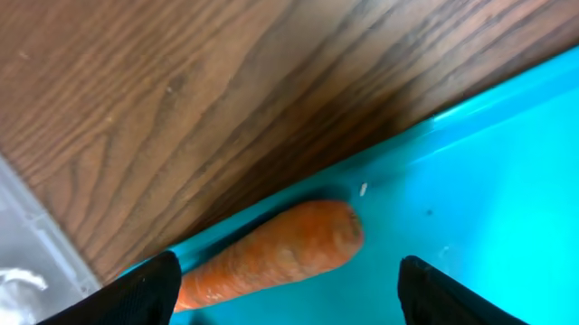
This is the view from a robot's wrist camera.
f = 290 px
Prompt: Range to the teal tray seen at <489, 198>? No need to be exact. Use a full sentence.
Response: As far as I can tell, the teal tray seen at <489, 198> is 5 inches from the camera.

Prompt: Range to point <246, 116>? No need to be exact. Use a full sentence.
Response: As far as I can tell, point <246, 116> is 5 inches from the camera.

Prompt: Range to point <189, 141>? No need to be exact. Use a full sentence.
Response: As far as I can tell, point <189, 141> is 6 inches from the camera.

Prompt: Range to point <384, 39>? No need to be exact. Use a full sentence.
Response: As far as I can tell, point <384, 39> is 4 inches from the camera.

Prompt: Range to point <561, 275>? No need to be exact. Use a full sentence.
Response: As far as I can tell, point <561, 275> is 5 inches from the camera.

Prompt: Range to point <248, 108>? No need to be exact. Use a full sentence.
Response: As far as I can tell, point <248, 108> is 5 inches from the camera.

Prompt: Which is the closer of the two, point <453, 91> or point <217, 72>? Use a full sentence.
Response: Of the two, point <453, 91> and point <217, 72>, the one nearest the camera is point <453, 91>.

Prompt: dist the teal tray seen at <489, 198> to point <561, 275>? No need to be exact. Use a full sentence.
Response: The distance separating the teal tray seen at <489, 198> and point <561, 275> is roughly 2 inches.

